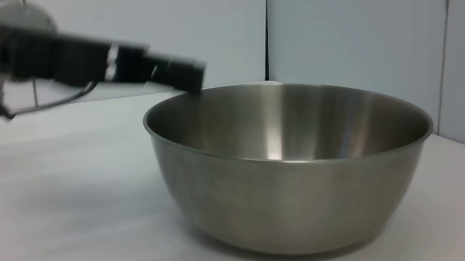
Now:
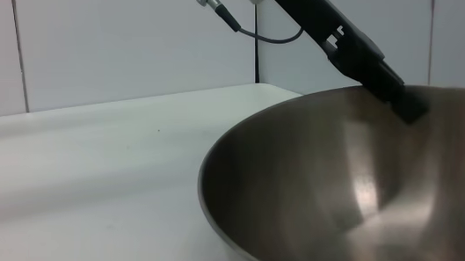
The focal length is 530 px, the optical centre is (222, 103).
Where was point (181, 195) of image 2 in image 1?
hidden
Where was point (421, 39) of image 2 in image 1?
[435, 39]
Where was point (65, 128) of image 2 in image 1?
[73, 124]
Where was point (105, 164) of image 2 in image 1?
[113, 161]
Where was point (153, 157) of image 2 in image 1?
hidden
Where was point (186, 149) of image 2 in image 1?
hidden
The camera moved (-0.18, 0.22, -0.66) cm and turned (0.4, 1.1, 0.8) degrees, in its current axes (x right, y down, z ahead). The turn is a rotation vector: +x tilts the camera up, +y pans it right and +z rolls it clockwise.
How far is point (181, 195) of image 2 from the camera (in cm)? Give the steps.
Match in image 1: hidden, so can't triangulate
Estimated depth ≈ 49.9 cm
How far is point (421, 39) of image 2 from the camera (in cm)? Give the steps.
Match in image 1: (435, 39)
Lens distortion: small
Without the rotation = (435, 39) rotated by (-0.4, -1.1, -0.8) degrees = (422, 40)
Shift in x = 422 - 421 = 1 px, too small to triangulate
Estimated depth ≈ 64.5 cm
